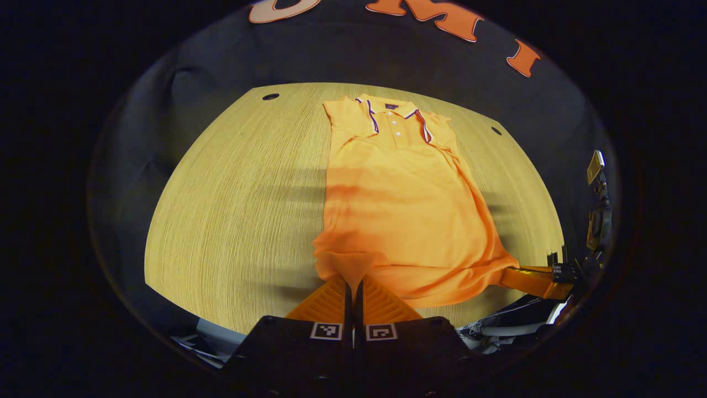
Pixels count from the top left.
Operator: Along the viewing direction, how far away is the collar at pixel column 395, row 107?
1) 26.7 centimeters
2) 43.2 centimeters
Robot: 2
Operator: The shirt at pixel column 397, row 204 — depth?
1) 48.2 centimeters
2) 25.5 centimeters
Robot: 2
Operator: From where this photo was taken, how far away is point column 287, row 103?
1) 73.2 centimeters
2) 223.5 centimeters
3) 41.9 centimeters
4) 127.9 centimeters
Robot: 3
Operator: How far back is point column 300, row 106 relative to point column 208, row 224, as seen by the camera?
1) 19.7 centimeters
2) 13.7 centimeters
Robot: 1
